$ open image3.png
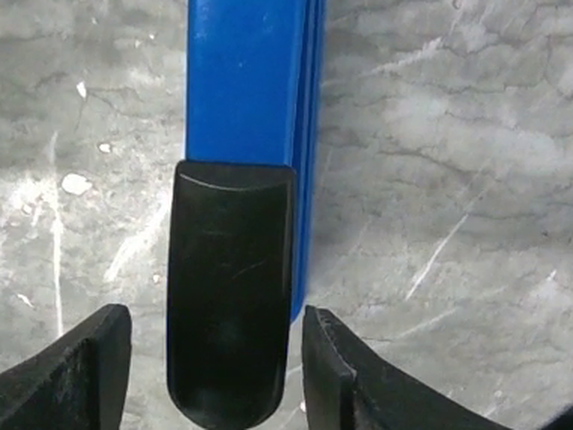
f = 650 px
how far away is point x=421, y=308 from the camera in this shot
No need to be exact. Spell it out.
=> Twenty centimetres.
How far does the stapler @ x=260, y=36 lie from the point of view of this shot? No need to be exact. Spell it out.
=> Thirteen centimetres.
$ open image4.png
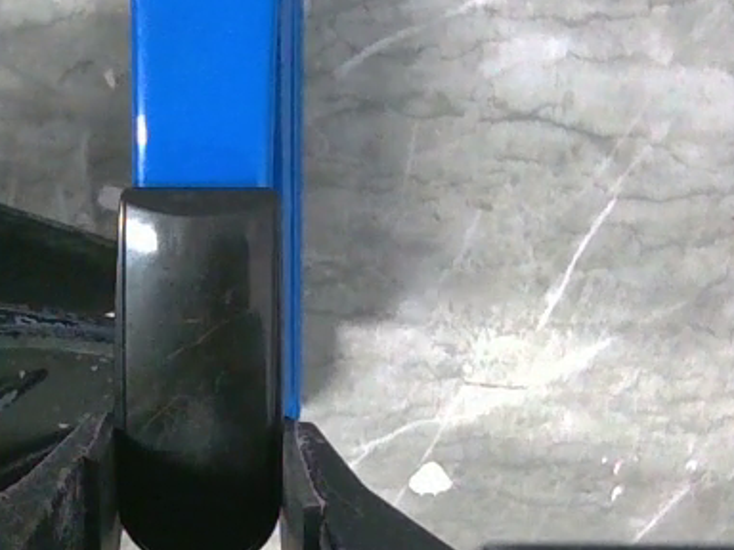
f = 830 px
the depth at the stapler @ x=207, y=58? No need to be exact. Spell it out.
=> Thirteen centimetres.
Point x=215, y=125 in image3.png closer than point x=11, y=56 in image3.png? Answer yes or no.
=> Yes.
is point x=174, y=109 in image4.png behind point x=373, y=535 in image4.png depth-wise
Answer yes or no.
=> Yes.
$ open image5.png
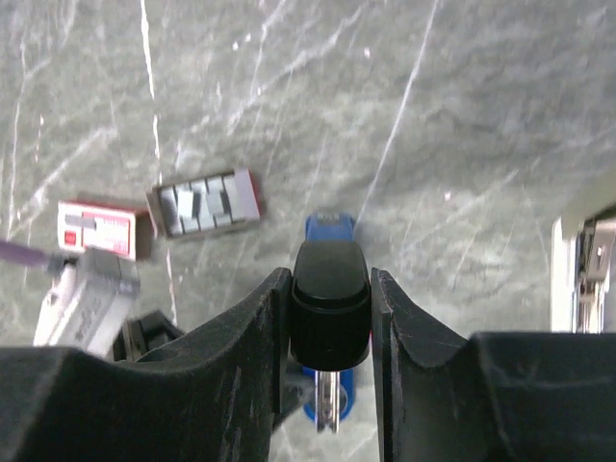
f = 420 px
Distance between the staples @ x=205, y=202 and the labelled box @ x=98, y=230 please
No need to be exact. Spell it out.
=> Nine centimetres.
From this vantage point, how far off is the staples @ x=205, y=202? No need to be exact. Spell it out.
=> Thirty-one centimetres.
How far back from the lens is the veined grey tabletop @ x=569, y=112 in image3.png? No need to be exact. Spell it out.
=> Eighteen centimetres.
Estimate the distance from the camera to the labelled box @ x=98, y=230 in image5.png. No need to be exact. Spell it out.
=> Thirty-three centimetres.
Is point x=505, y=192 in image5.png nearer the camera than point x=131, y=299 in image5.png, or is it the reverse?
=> Point x=131, y=299 in image5.png.
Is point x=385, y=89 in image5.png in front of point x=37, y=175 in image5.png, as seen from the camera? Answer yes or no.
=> Yes.
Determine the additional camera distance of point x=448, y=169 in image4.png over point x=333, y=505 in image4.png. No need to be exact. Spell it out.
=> Nine centimetres.
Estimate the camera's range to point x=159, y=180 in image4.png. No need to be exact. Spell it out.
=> Thirteen centimetres.
